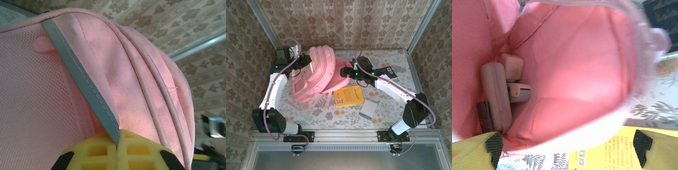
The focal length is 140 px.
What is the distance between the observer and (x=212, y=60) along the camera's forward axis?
2.437 ft

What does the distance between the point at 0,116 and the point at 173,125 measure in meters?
0.14

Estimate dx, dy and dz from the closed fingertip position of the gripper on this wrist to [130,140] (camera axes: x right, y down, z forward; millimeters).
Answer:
(7, -5, -20)

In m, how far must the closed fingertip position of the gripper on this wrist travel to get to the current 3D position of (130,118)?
0.02

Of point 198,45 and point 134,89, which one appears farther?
point 198,45

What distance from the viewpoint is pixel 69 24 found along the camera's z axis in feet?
0.35

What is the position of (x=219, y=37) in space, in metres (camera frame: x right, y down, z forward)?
(0.552, -0.247, 0.711)

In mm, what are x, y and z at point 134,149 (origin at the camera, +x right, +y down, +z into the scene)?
(11, 33, 71)

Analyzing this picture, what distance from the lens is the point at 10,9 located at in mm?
362

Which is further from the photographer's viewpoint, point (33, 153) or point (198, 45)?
point (198, 45)

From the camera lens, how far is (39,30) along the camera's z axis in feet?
0.34

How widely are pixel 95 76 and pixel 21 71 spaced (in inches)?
2.12

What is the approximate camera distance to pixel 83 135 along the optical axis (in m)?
0.10

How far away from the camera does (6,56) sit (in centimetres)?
9.8

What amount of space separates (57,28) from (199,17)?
0.68 meters

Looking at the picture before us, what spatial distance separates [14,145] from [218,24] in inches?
33.86

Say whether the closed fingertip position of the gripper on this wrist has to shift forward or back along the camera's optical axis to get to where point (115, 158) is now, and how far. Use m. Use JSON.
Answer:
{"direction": "back", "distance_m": 0.035}

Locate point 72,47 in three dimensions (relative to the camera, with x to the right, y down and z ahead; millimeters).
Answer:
(-30, -27, 98)

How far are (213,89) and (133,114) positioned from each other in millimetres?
804

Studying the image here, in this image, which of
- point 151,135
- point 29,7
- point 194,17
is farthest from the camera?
point 194,17

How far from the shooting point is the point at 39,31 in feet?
0.34

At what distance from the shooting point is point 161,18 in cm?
55.2

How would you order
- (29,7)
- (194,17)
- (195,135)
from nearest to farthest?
(29,7) < (194,17) < (195,135)

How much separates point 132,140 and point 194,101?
0.85 metres

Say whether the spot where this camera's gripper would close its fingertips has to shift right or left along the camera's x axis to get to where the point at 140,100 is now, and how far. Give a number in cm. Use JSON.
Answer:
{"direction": "right", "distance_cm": 2.1}

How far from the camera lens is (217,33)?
2.338 feet

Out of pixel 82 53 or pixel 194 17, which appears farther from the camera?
pixel 194 17
